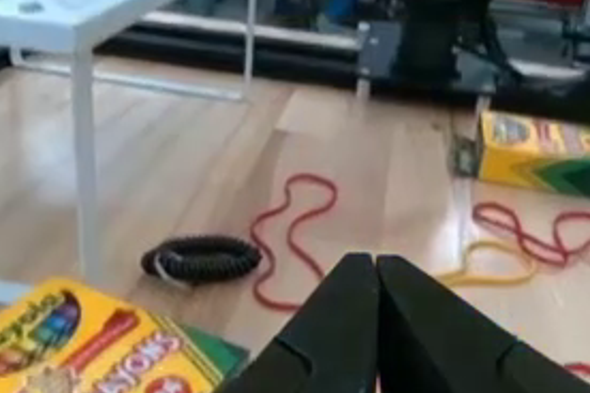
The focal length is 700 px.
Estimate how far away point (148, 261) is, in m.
0.34
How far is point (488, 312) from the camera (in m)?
0.35
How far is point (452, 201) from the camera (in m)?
0.46
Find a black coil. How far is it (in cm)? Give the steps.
Position in the image: (202, 259)
Opposite edges: (141, 266), (258, 253)
Size in the image = √((258 − 141)² + (266 − 253)²) = 118 px
Real size ≈ 6.0 cm
Distance = focal length × real size ÷ size in the image = 700 × 6.0 ÷ 118 = 35.6 cm
